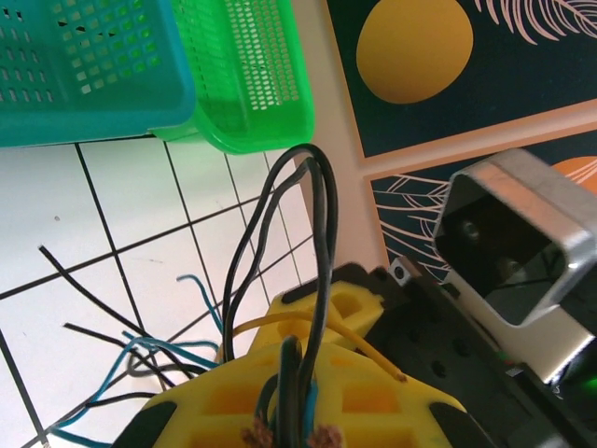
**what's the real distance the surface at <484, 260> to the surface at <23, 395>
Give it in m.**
I get 0.297 meters.

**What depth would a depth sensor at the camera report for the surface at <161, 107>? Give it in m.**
Depth: 0.263 meters.

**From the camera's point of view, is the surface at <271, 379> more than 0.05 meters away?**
Yes

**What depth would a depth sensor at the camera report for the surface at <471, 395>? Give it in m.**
About 0.133 meters.

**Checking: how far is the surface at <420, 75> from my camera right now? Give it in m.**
Approximately 0.595 meters.

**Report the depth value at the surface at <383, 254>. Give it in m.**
Depth: 0.698 meters.

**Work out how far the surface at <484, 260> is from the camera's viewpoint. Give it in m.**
Roughly 0.123 meters.

